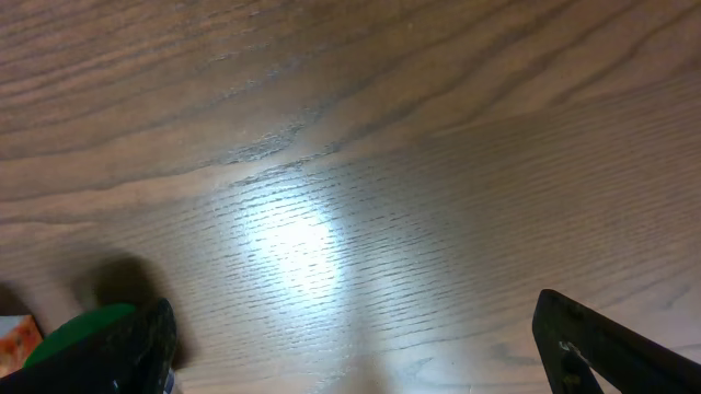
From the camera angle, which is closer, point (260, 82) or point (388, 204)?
point (260, 82)

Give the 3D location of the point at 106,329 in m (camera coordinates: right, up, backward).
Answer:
(-0.051, -0.029, -0.075)

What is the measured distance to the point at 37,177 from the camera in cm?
20.8

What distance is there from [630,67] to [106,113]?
0.931 feet

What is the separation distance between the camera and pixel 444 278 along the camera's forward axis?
0.25 meters

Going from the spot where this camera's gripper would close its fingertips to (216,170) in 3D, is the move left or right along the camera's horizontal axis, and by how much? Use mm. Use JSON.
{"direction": "left", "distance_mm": 77}

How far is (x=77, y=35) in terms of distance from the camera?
176 millimetres

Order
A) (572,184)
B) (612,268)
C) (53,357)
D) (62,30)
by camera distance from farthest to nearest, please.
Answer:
(612,268) → (572,184) → (62,30) → (53,357)

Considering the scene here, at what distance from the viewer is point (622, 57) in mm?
186

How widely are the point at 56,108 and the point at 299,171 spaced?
135 millimetres

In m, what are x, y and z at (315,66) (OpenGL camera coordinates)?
(-0.016, 0.067, -0.185)

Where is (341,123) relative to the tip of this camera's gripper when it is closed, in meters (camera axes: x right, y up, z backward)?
(-0.003, 0.075, -0.103)

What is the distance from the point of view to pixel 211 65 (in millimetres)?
183

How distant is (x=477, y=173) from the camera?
0.698ft

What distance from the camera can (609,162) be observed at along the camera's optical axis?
21.2 centimetres

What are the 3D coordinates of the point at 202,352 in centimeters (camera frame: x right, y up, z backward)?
(-11.2, -12.2, -27.3)

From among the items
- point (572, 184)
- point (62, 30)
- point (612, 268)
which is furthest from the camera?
point (612, 268)

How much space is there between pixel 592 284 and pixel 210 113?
27.8cm

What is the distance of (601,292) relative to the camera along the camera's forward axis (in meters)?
0.26

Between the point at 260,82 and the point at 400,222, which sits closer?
the point at 260,82

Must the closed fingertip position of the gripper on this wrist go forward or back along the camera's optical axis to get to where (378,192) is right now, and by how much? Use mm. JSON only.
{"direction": "forward", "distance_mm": 122}

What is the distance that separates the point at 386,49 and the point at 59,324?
29.5 centimetres

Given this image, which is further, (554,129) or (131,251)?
(131,251)

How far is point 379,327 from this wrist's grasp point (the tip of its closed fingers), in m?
0.18

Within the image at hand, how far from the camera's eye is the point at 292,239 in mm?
230

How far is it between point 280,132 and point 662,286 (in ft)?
0.95

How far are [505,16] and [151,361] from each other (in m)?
0.20
